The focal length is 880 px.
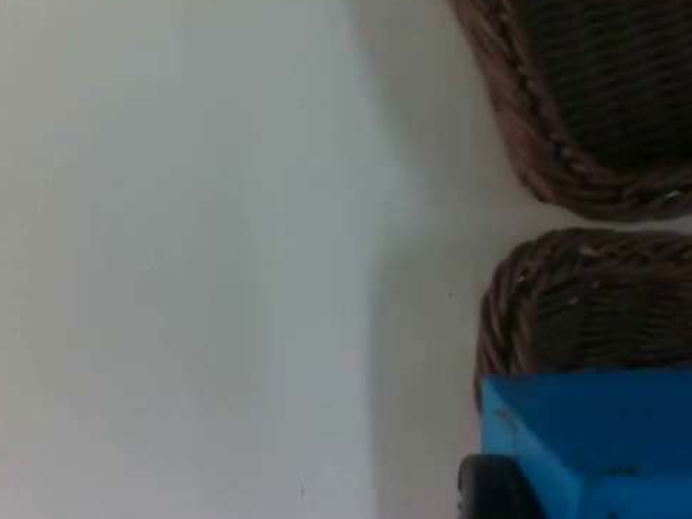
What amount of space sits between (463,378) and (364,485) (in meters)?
0.06

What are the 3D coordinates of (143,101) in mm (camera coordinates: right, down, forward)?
(-75, -58, 329)

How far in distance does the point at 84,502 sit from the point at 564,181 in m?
0.19

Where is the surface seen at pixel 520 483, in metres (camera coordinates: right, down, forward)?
(0.020, 0.026, 0.103)

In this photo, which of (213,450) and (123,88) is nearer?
(213,450)

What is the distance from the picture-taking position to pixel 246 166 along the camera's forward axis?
0.33 metres

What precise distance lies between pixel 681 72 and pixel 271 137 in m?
0.17

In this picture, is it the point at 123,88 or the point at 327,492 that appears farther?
the point at 123,88

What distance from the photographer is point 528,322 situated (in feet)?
0.89

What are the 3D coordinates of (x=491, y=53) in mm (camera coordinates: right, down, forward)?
(48, -68, 293)

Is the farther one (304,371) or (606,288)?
(304,371)

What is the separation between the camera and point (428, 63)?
1.185 feet

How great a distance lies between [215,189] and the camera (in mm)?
327

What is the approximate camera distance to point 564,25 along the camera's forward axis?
360 mm

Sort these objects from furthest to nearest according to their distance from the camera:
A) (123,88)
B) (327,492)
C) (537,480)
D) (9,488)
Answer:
(123,88), (327,492), (9,488), (537,480)

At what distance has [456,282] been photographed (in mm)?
340

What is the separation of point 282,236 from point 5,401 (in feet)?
0.36

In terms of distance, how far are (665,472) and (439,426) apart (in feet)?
0.78

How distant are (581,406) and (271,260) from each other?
0.730 ft

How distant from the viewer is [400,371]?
1.067ft

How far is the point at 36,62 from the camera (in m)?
0.32

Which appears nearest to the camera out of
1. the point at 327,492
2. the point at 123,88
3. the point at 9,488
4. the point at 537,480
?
the point at 537,480

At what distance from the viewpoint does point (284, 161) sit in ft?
1.10
